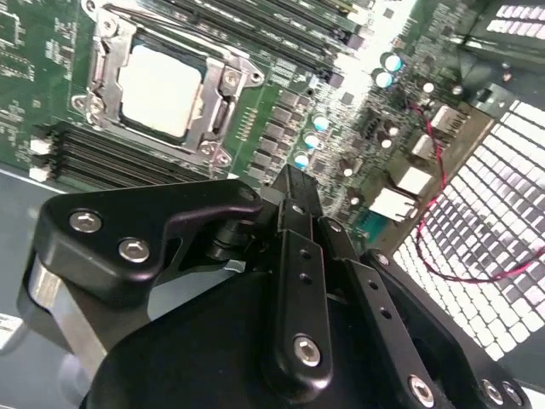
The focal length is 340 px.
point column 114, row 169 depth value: 0.228 meters
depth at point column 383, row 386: 0.068 meters
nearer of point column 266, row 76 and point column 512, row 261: point column 512, row 261
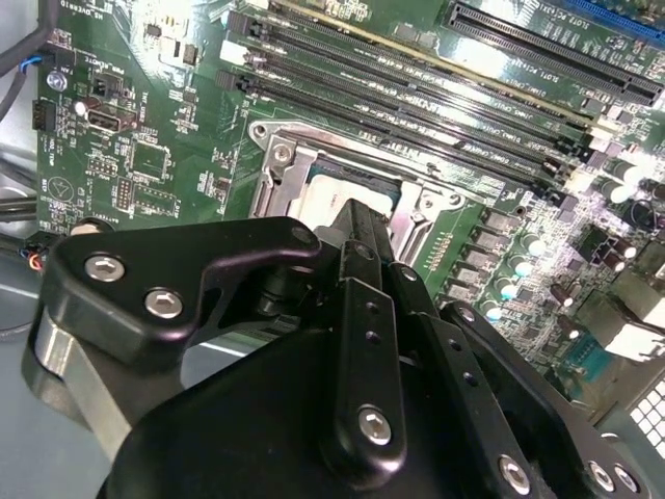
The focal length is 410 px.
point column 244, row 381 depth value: 0.071 meters
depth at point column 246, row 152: 0.187 meters
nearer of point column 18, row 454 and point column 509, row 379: point column 509, row 379
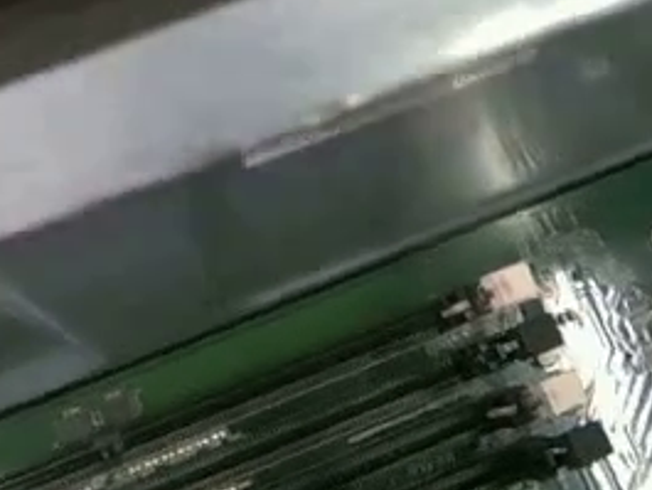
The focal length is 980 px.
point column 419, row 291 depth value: 0.194 meters
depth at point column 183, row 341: 0.190 meters
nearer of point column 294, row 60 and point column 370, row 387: point column 294, row 60
